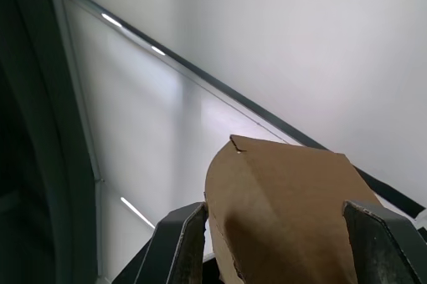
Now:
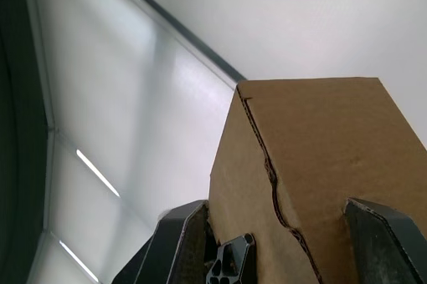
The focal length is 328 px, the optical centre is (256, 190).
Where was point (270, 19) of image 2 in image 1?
[285, 55]
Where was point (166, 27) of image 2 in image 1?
[190, 76]
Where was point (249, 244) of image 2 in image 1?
moved
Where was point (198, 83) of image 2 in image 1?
[225, 122]
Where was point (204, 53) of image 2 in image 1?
[227, 93]
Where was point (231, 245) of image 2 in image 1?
moved
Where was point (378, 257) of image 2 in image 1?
on the gripper
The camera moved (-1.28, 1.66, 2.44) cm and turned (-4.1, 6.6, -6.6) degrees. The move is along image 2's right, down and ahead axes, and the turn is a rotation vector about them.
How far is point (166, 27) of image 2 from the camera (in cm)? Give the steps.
In image 1: (190, 76)
Lens distortion: small
Corrected for the turn = (190, 76) rotated by (4.1, -6.6, 6.6) degrees = (163, 36)
Parallax in y = 36 − 27 = 9 px, too small to triangulate
Depth by eye ≈ 97.6 cm
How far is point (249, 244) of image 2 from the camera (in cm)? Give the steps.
In image 1: it moved, so can't triangulate
Depth by eye ≈ 13.1 cm
